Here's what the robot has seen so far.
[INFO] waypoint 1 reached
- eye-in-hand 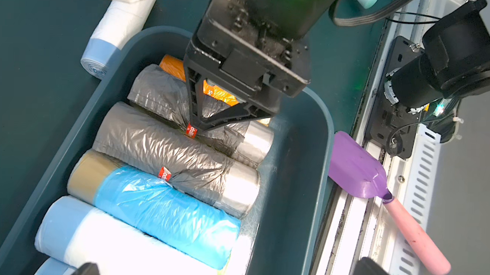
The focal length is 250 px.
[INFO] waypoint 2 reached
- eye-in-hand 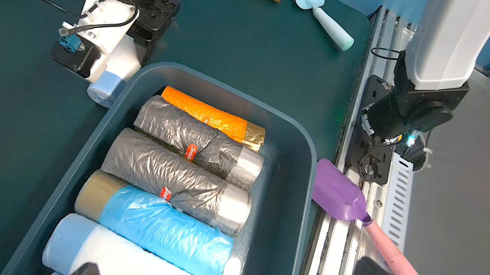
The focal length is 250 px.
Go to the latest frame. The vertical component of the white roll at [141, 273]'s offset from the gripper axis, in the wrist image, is 12cm down.
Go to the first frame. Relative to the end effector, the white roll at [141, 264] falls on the left.
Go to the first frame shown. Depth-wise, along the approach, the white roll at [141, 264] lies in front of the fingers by 7cm.
